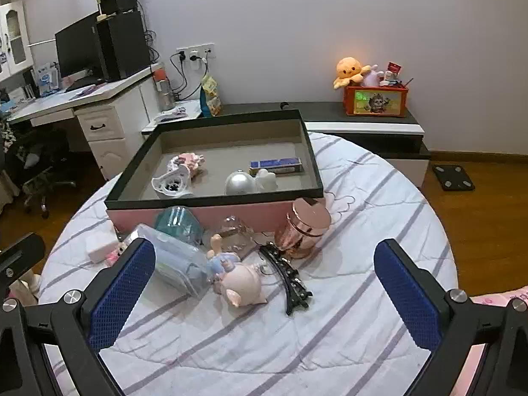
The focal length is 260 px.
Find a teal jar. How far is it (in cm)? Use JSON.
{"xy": [179, 220], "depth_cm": 27.6}
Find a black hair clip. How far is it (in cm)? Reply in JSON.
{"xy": [287, 279], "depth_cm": 24.5}
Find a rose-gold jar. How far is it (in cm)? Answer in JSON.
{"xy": [304, 226], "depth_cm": 24.8}
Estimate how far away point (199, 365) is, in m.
0.178
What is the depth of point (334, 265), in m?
0.257
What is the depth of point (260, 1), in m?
1.209
